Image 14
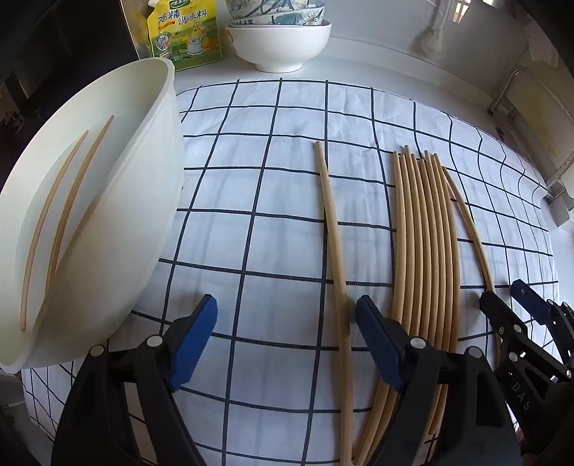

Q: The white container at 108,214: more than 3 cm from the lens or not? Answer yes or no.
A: Yes
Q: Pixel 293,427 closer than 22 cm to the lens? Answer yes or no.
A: Yes
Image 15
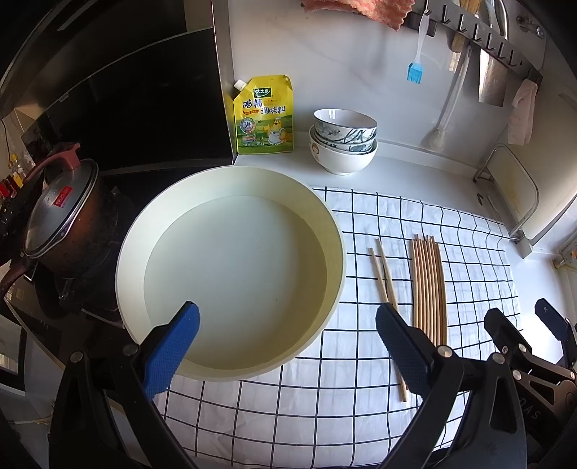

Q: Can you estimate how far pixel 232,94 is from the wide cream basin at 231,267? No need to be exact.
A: About 33 cm
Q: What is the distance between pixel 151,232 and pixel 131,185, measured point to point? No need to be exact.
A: About 25 cm
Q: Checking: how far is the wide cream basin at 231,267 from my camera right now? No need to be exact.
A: About 28 cm
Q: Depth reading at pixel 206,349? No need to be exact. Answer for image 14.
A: About 11 cm
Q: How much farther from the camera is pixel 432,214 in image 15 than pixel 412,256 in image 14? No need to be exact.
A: 22 cm
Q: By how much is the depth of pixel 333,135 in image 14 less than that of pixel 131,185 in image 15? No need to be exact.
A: 25 cm
